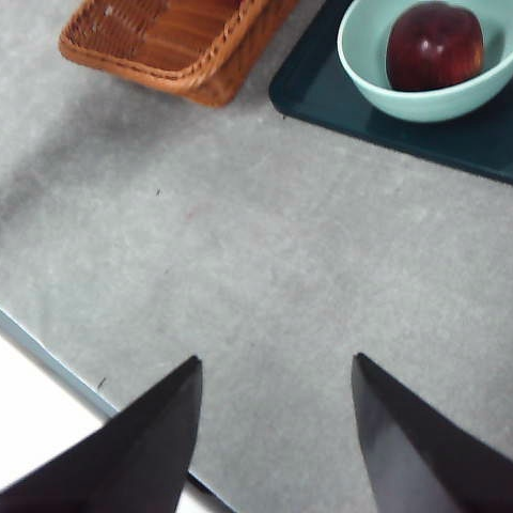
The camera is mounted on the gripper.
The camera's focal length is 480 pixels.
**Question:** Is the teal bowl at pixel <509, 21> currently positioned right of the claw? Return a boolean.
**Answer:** True

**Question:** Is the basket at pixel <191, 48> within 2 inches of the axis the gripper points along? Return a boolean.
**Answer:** False

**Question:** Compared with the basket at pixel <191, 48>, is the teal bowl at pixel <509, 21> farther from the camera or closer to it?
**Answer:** Closer

